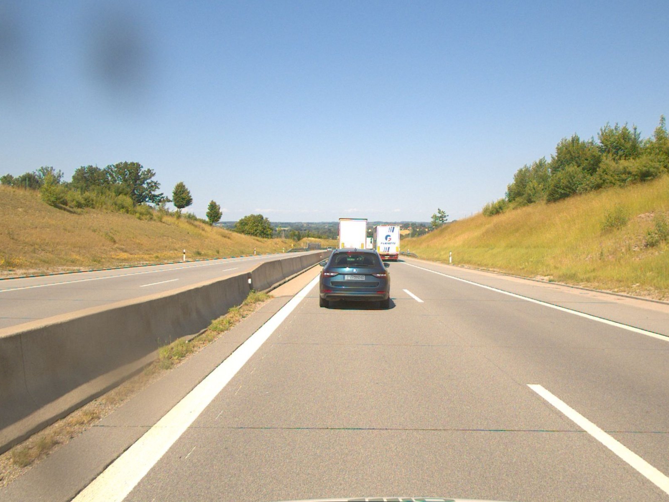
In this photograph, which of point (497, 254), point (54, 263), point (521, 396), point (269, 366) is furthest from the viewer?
point (497, 254)

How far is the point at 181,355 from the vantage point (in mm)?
9182

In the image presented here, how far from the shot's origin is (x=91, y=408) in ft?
20.9

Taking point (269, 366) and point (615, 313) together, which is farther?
point (615, 313)

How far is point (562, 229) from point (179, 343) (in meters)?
41.5

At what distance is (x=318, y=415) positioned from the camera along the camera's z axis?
242 inches

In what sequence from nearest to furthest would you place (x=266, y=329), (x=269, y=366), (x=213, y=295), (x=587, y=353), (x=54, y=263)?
(x=269, y=366) < (x=587, y=353) < (x=266, y=329) < (x=213, y=295) < (x=54, y=263)

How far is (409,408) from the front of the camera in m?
6.41

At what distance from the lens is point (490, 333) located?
12.2 metres

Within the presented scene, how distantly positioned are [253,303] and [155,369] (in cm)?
977

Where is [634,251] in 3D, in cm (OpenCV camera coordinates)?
(1445, 1, 3186)

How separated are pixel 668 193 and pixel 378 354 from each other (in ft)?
120

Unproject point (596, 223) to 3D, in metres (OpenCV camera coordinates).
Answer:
(16.49, -1.65, 41.89)

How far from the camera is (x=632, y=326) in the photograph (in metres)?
13.7

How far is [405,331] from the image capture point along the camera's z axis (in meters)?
12.3

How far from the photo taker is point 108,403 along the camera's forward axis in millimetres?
6596

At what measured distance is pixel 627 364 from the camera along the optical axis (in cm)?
904

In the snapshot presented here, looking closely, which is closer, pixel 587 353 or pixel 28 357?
pixel 28 357

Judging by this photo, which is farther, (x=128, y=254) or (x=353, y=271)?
(x=128, y=254)

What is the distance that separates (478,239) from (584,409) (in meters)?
69.2

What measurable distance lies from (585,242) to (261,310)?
29.6 metres

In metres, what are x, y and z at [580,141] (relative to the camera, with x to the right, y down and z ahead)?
(25.99, -11.00, 70.10)

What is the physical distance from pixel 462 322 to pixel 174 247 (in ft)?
228
